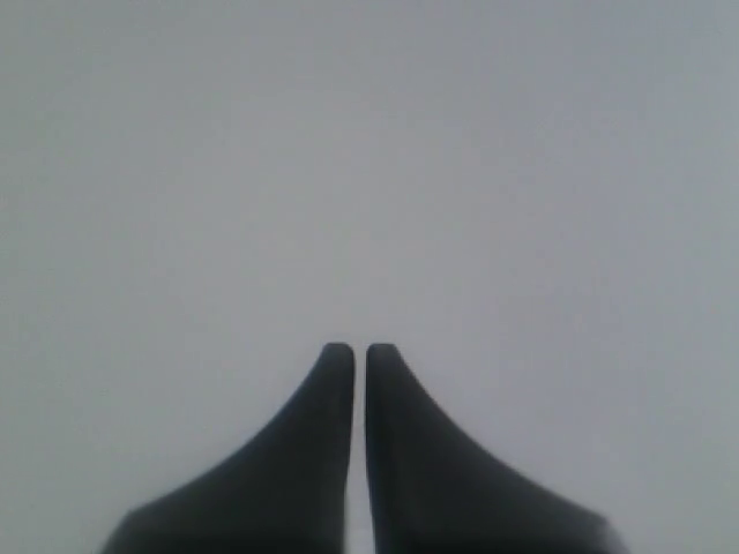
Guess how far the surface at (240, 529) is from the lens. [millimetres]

52 millimetres.

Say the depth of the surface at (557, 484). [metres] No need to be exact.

0.31 metres.

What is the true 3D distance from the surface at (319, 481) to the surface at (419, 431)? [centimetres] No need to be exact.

2 centimetres.

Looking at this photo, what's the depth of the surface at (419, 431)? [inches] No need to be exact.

3 inches.

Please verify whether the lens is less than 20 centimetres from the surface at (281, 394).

Nope.

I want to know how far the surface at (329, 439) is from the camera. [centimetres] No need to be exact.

8 centimetres.

